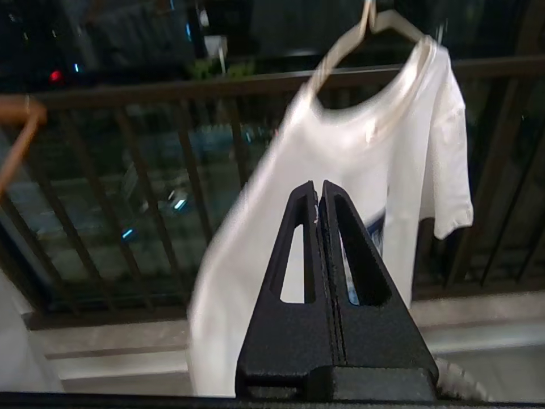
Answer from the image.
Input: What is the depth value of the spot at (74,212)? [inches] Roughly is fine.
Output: In camera coordinates, the spot at (74,212) has a depth of 44 in.
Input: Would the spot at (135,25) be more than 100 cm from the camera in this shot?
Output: No
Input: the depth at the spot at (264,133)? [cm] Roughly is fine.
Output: Measured from the camera, the spot at (264,133) is 93 cm away.
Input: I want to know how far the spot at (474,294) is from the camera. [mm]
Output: Seen from the camera, the spot at (474,294) lies at a depth of 1286 mm.
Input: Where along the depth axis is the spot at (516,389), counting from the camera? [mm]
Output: The spot at (516,389) is at a depth of 1296 mm.
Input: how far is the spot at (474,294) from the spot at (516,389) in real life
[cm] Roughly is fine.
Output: A straight line from the spot at (516,389) to the spot at (474,294) would be 39 cm long.
